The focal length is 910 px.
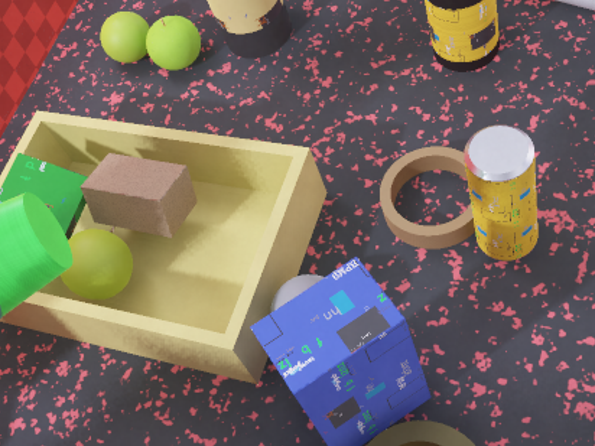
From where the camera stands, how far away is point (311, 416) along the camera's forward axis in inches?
25.68

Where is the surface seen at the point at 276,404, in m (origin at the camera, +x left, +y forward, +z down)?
(0.018, 0.778, 0.155)

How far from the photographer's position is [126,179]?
84.4 centimetres

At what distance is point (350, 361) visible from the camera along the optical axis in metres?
0.624

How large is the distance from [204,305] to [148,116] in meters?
0.252

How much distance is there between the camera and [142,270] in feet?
2.885

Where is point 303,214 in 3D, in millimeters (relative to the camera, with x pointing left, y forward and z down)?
(-6, 830, -8)

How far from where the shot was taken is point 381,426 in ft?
2.412

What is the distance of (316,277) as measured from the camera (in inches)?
30.20

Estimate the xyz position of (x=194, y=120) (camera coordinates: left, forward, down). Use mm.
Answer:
(110, 967, -109)

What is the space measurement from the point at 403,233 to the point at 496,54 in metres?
0.230

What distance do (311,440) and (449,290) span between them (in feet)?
0.576

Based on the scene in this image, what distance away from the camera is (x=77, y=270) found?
2.695 feet

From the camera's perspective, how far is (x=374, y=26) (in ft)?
3.200

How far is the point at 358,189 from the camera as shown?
0.871 m
